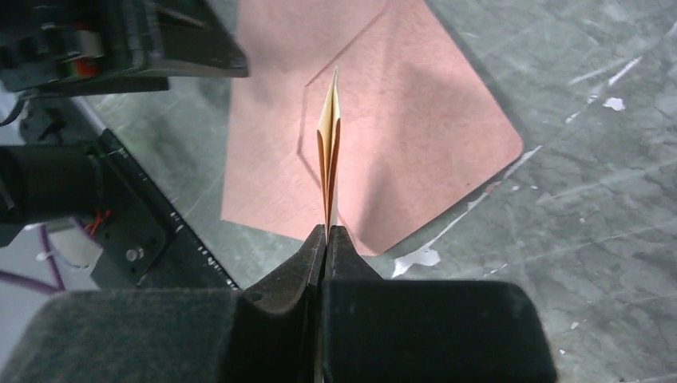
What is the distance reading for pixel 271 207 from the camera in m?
0.250

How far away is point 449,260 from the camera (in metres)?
0.210

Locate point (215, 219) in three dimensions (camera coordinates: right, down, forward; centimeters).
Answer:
(-10.1, 2.4, 27.2)

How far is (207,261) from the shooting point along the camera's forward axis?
280 millimetres

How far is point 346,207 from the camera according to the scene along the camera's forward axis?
22.8 centimetres

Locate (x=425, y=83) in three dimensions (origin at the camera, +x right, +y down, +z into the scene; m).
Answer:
(0.047, -0.062, 0.200)

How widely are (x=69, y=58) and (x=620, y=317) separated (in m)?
0.285

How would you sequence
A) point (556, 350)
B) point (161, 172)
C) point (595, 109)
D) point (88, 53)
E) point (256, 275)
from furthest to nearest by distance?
point (161, 172) > point (256, 275) > point (556, 350) > point (595, 109) > point (88, 53)

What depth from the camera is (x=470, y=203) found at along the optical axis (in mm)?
201

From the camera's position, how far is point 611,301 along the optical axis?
0.181 meters

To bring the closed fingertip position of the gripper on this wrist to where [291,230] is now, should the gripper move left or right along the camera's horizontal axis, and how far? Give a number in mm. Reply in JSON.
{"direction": "left", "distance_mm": 32}

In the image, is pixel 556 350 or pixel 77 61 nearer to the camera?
pixel 77 61

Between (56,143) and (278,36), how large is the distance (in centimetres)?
24.5

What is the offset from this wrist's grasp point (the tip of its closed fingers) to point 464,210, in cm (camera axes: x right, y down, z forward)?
(7.6, -0.7, 5.4)

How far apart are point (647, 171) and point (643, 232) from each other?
0.031 m

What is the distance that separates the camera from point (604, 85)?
171mm

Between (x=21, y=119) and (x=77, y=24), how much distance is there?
0.293 meters

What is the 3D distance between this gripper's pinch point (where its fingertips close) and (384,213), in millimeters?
76

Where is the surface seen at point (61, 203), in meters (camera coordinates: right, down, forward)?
(-0.222, 0.011, 0.268)

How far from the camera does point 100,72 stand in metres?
0.143

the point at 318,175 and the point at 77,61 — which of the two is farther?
the point at 318,175

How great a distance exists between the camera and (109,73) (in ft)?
0.462

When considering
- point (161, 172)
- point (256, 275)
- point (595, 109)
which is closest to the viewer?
point (595, 109)

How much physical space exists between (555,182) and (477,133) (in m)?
0.048

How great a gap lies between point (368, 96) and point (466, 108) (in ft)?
0.192

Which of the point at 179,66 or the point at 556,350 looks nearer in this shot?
the point at 179,66

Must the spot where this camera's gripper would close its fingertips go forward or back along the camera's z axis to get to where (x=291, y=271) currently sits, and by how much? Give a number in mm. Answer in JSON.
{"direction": "back", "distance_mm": 57}
